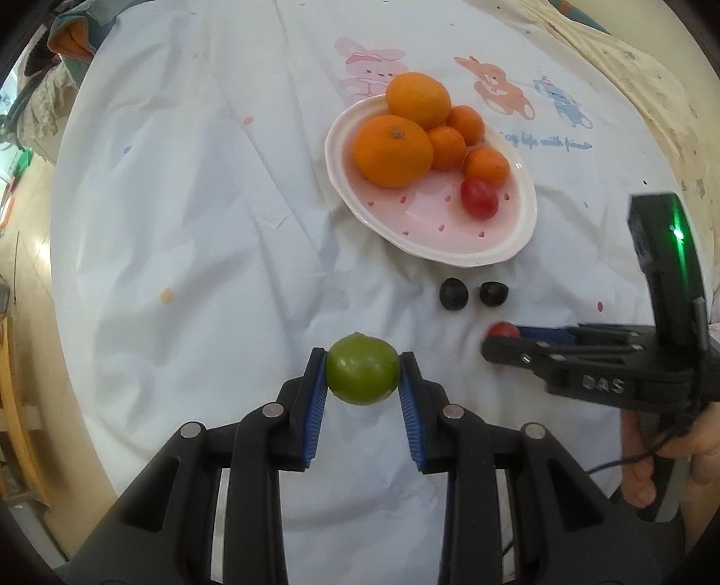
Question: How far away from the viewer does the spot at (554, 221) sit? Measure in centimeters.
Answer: 23.5 centimeters.

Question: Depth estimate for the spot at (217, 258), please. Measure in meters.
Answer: 0.164 meters.

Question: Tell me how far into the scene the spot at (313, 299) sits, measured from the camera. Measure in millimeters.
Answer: 179 millimeters.

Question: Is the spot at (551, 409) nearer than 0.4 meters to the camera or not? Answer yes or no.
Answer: Yes.

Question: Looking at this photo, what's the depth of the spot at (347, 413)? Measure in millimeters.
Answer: 164 millimeters.

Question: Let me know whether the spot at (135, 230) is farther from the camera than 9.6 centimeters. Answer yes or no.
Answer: Yes.

